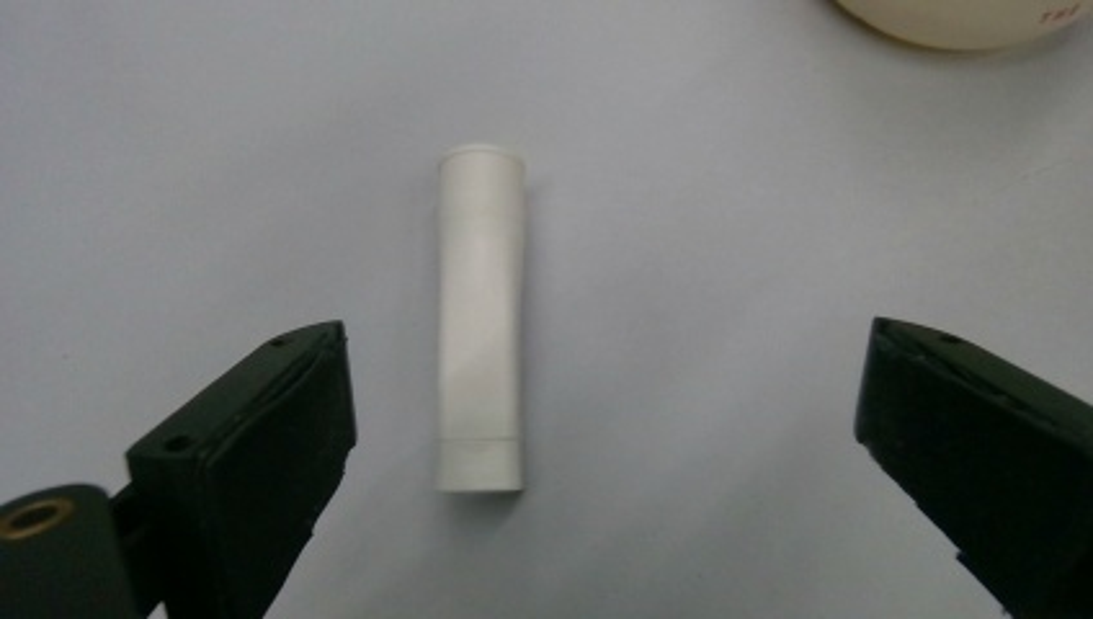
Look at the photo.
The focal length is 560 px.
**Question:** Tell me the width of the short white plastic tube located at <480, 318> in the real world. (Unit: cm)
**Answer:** Around 2.0 centimeters across.

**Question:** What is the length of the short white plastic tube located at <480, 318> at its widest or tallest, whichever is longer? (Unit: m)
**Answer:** close to 0.087 meters

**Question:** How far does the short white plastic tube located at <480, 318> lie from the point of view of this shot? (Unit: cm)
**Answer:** Approximately 13.8 centimeters.

